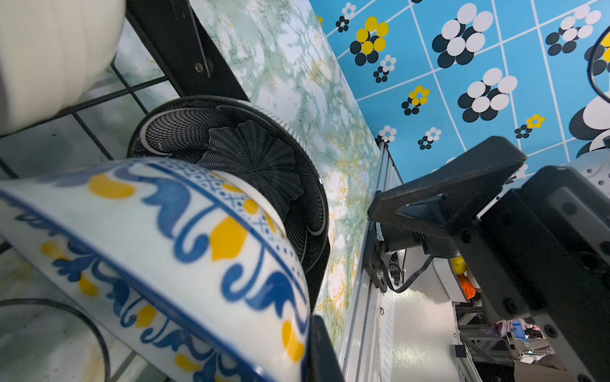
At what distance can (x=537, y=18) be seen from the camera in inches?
19.48

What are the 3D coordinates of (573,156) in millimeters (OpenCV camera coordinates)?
(591, -71, 586)

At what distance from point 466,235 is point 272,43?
0.347 meters

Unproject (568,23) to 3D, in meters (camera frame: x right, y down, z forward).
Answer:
(0.490, -0.291, 0.485)

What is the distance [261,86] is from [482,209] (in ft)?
0.878

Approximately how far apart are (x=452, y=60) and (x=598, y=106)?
11.41 inches

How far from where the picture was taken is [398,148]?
70.8cm

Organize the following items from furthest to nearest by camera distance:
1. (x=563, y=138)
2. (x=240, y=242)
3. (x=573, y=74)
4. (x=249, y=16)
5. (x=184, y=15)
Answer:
1. (x=563, y=138)
2. (x=573, y=74)
3. (x=249, y=16)
4. (x=184, y=15)
5. (x=240, y=242)

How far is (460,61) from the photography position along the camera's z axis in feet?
1.865

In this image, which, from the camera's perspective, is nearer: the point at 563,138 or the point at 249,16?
the point at 249,16

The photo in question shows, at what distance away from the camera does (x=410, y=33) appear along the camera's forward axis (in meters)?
0.573

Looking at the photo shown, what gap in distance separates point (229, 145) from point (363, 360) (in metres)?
0.316

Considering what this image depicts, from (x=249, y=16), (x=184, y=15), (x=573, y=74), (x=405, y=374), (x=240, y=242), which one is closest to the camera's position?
(x=240, y=242)

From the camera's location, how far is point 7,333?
0.106 m

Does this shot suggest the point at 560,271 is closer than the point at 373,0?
Yes

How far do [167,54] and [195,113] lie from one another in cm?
7.9

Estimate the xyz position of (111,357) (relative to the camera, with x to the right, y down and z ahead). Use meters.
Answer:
(-0.101, 0.081, 0.132)

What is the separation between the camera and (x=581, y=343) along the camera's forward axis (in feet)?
0.408

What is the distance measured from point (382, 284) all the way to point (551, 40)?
0.546m

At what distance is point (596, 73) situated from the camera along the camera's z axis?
507mm

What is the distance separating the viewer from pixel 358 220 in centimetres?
45.5

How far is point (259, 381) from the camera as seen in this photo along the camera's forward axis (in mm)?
54

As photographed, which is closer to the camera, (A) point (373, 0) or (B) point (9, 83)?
(B) point (9, 83)
